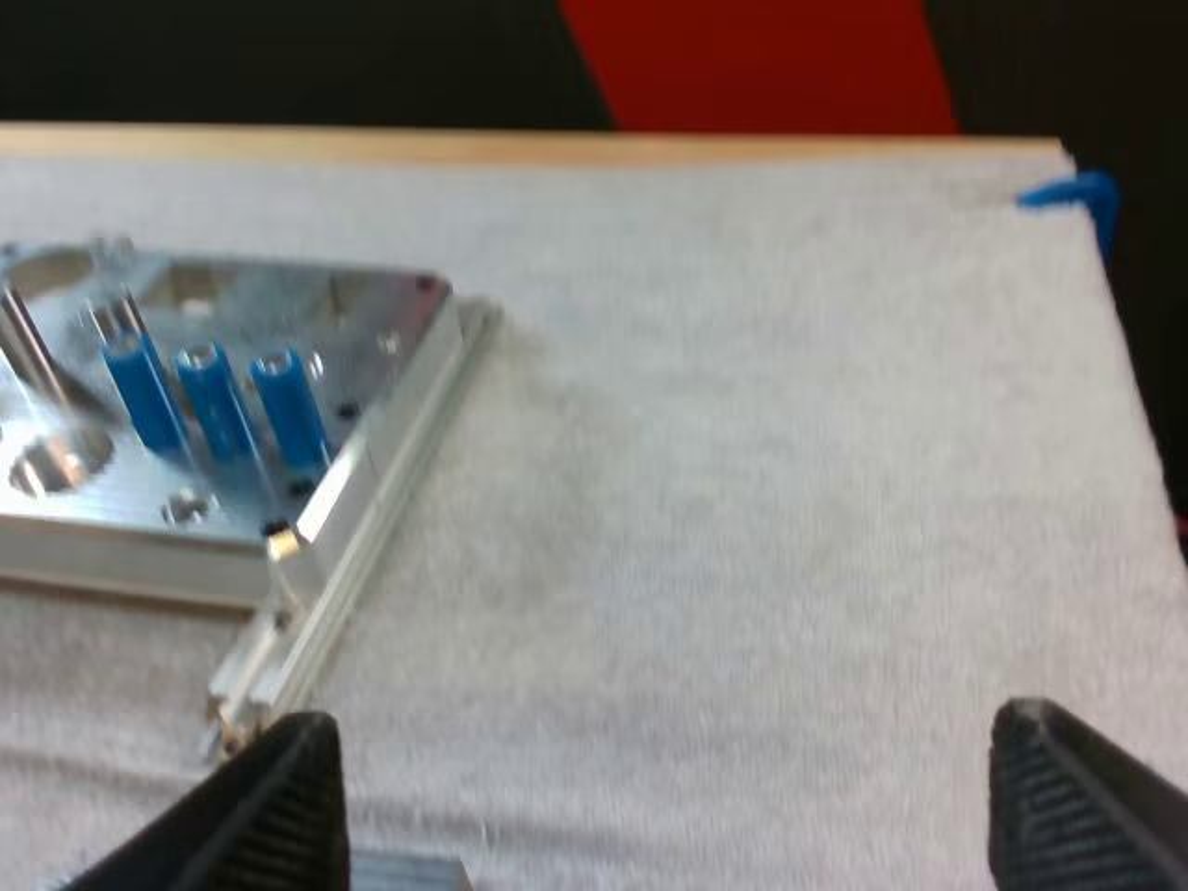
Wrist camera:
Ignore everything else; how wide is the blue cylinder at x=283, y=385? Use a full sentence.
From the image, the width of the blue cylinder at x=283, y=385 is estimated at 0.7 in.
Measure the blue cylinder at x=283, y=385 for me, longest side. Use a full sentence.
Along its longest axis, the blue cylinder at x=283, y=385 measures 1.7 in.
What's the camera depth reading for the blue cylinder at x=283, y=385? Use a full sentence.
The estimated depth of the blue cylinder at x=283, y=385 from the camera is 16.8 in.
